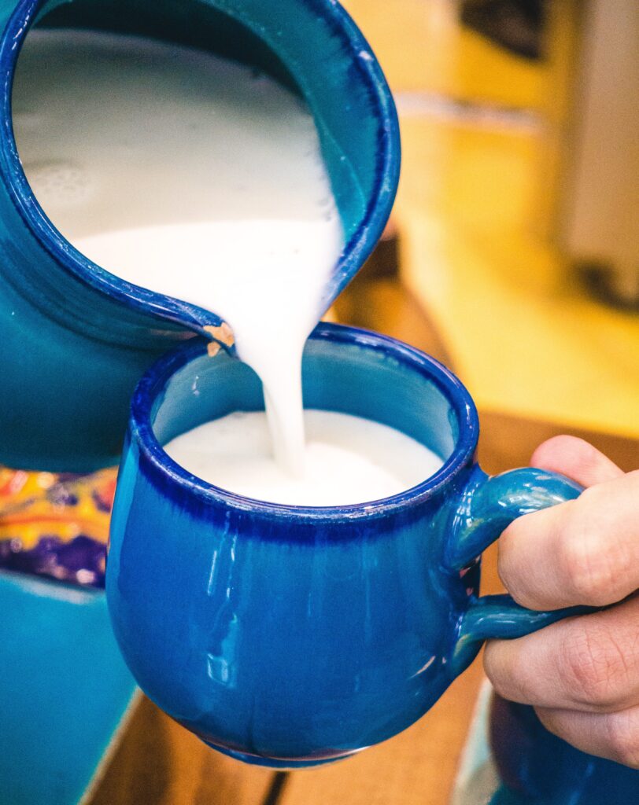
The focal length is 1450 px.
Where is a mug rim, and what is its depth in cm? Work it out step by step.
Position in the image: (289, 510)
Edge pixels: (130, 435), (478, 428)
Apparent size = √((478 − 130)² + (435 − 428)²) = 348 px
True size ≈ 8.3 cm
Distance = focal length × true size / apparent size = 1450 × 8.3 / 348 = 34.6 cm
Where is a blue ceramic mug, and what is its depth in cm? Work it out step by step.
Position in the image: (309, 572)
Edge pixels: (132, 672), (535, 469)
Apparent size = √((535 − 132)² + (672 − 469)²) = 451 px
True size ≈ 10.5 cm
Distance = focal length × true size / apparent size = 1450 × 10.5 / 451 = 33.8 cm
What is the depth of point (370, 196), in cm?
38.2
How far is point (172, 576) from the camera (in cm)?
33.1
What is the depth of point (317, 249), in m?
0.398
